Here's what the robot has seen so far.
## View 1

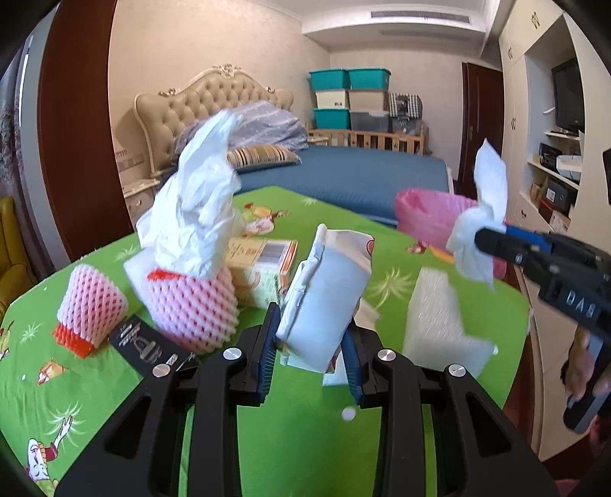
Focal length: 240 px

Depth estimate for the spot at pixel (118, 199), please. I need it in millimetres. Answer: 581 millimeters from the camera.
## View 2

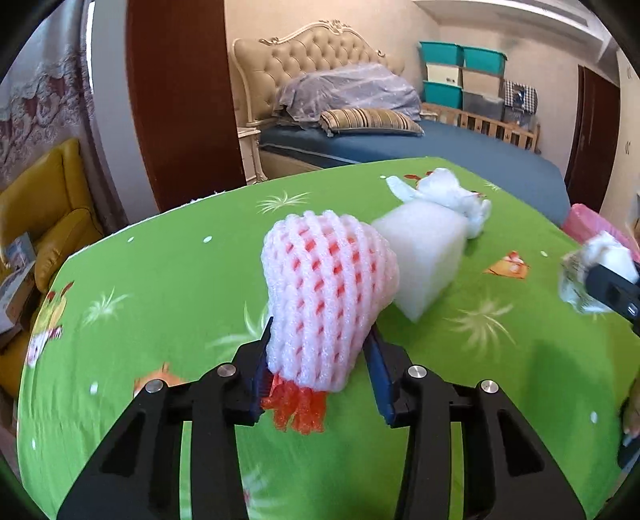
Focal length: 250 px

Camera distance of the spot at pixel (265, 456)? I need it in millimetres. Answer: Somewhere near 102 millimeters.
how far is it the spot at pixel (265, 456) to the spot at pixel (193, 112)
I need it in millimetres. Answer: Approximately 680 millimeters.
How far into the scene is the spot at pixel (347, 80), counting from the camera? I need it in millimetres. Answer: Maybe 1382 millimeters.
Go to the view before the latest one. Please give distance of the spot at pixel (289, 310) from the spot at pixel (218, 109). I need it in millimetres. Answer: Estimated: 2388 millimeters.
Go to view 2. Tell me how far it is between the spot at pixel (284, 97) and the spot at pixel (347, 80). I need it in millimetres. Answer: Looks like 475 millimeters.
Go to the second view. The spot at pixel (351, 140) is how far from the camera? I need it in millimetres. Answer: Looks like 1101 millimeters.
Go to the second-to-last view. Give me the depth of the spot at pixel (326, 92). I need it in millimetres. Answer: Maybe 2899 millimeters.
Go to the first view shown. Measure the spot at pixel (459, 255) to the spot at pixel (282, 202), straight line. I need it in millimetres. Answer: Somewhere around 379 millimeters.
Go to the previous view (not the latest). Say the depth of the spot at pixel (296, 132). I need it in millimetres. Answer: 2050 millimeters from the camera.
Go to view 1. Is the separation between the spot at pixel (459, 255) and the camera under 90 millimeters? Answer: nope
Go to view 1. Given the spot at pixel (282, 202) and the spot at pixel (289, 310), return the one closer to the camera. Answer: Pretty sure it's the spot at pixel (289, 310).
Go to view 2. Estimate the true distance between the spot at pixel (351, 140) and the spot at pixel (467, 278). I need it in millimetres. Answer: approx 1097 millimeters
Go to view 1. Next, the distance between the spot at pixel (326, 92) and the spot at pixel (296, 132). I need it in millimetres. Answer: Straight line: 1533 millimeters.
